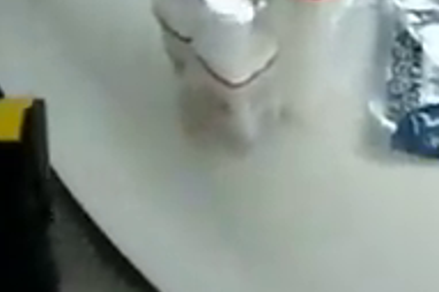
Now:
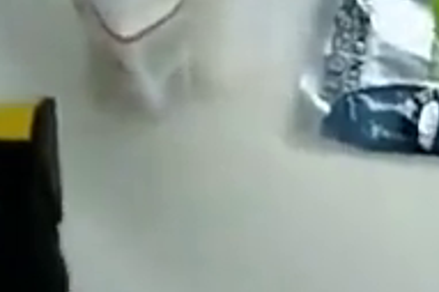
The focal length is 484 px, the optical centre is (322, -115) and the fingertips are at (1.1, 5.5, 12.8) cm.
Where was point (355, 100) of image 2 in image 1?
[416, 117]
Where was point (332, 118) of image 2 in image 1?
[398, 134]
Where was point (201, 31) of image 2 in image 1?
[291, 73]
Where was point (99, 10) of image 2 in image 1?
[209, 63]
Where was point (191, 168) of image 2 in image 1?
[283, 187]
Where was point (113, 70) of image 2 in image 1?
[214, 109]
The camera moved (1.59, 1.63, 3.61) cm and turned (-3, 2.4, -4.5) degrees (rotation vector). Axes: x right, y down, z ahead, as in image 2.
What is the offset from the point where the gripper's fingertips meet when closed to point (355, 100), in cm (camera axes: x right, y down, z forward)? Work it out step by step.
In image 1: (416, 117)
Lens distortion: too large to triangulate
Estimated depth ≈ 21.4 cm
Right of the camera ≈ 1.6 cm
Down from the camera ≈ 10.2 cm
From the fingertips = (right, down, depth) - fingertips = (1.6, 10.2, 21.4) - (1.1, 5.5, 12.8) = (0.5, 4.7, 8.6) cm
If I closed now, would that point be between the fingertips? no
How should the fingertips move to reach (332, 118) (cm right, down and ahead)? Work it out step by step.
In image 1: (398, 134)
Lens distortion: too large to triangulate
Estimated depth ≈ 20.6 cm
Right of the camera ≈ 0.5 cm
Down from the camera ≈ 10.8 cm
From the fingertips = (right, down, depth) - fingertips = (0.5, 10.8, 20.6) - (1.1, 5.5, 12.8) = (-0.6, 5.3, 7.8) cm
If I closed now, would that point be between the fingertips? no
